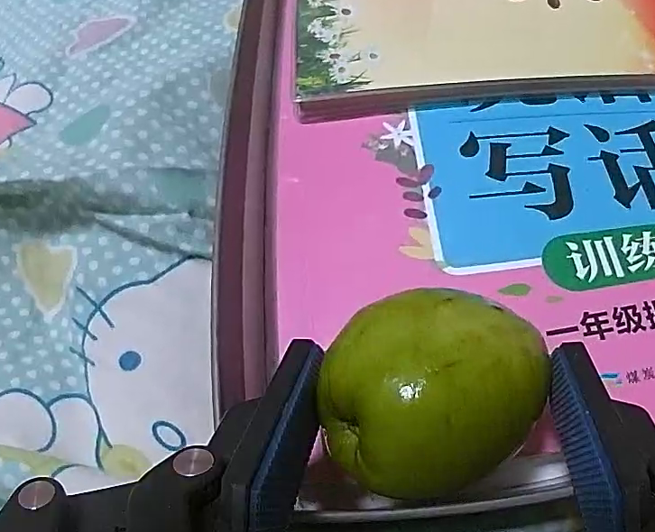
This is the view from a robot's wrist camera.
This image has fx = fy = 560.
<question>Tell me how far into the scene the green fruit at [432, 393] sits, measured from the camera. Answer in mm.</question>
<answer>Close to 94 mm.</answer>
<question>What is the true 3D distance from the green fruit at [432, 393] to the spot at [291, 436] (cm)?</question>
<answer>The distance is about 2.6 cm.</answer>
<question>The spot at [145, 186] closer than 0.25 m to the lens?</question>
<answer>Yes</answer>
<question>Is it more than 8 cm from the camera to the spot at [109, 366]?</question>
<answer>Yes</answer>
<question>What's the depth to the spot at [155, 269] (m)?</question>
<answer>Depth: 0.165 m.</answer>
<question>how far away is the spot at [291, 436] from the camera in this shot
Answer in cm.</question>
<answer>That's 9.5 cm.</answer>
